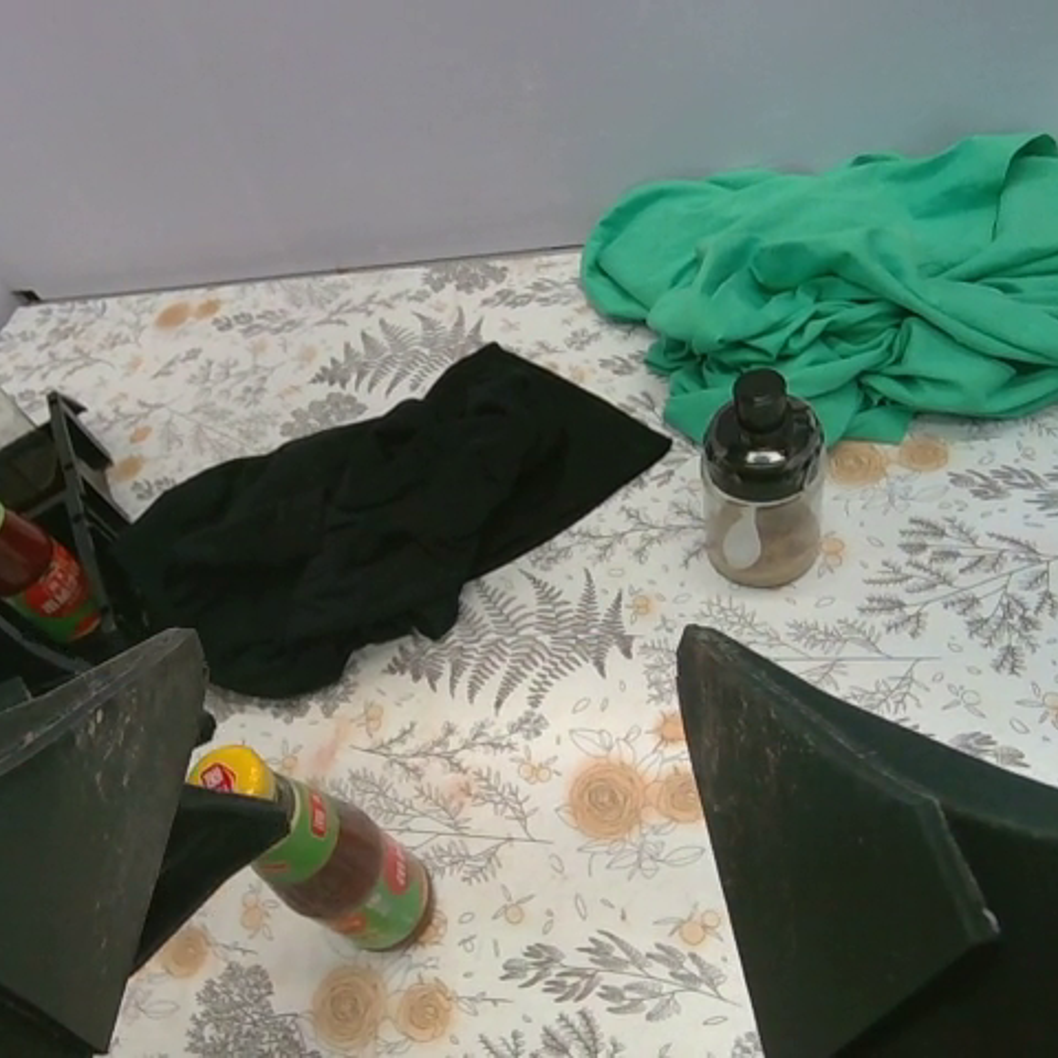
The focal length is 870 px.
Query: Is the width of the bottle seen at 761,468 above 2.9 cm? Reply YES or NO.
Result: YES
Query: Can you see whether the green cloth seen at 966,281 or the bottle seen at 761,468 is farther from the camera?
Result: The green cloth
